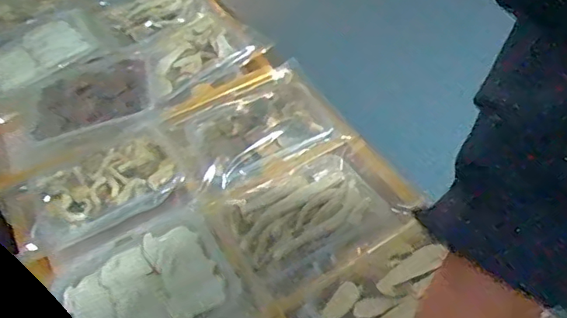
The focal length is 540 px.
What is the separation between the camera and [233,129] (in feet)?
2.103

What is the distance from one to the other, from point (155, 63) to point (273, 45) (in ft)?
0.531

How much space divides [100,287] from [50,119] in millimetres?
248

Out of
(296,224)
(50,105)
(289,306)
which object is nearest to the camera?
(289,306)

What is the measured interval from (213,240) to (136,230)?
0.083 metres

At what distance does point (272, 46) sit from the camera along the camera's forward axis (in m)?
0.729

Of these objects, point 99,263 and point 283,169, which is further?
point 283,169

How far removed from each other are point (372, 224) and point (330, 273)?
69mm

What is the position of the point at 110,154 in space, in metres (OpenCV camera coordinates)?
(-0.200, -0.005, 0.623)

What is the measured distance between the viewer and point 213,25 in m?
0.758

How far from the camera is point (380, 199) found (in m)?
0.553

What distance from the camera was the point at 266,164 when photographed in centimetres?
60.6

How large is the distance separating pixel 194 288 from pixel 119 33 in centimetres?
45.0

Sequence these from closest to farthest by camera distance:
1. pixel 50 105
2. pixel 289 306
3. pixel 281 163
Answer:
pixel 289 306 < pixel 281 163 < pixel 50 105

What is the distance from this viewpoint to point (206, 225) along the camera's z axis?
0.552 m

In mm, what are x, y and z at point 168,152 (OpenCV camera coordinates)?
(-135, -8, 634)

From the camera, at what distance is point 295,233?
21.24 inches

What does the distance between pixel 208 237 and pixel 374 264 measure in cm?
16.6

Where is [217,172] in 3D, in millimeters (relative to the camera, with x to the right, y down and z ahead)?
(-74, 15, 603)

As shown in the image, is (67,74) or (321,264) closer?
(321,264)

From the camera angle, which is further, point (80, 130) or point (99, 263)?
point (80, 130)

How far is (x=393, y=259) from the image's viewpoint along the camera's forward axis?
504mm

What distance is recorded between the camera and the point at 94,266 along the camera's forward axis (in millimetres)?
537
